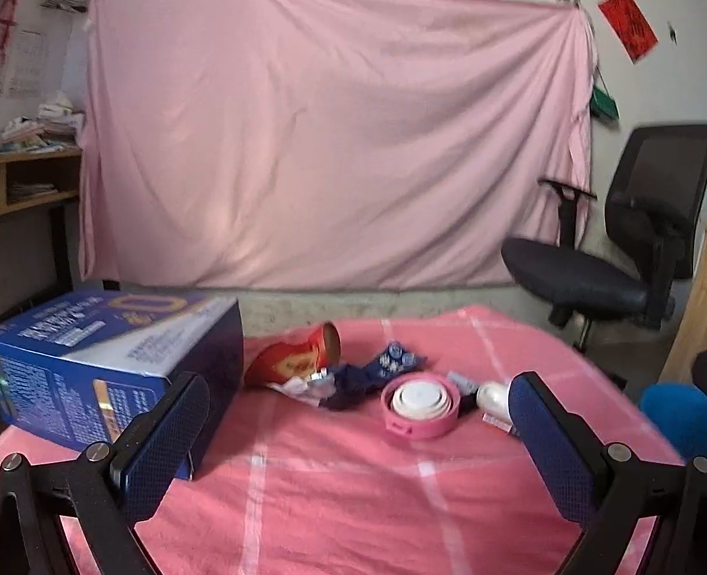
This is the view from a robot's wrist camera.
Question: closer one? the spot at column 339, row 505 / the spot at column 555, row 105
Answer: spot at column 339, row 505

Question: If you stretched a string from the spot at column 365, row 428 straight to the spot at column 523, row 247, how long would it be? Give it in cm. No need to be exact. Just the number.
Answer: 85

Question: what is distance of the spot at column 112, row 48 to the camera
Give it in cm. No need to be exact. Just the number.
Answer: 83

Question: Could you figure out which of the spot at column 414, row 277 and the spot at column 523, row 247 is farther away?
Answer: spot at column 414, row 277

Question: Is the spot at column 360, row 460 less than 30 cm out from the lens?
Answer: Yes

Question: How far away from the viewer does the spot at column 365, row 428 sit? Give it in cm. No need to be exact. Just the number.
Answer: 23

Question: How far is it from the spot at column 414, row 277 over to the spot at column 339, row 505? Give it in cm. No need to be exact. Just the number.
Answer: 109

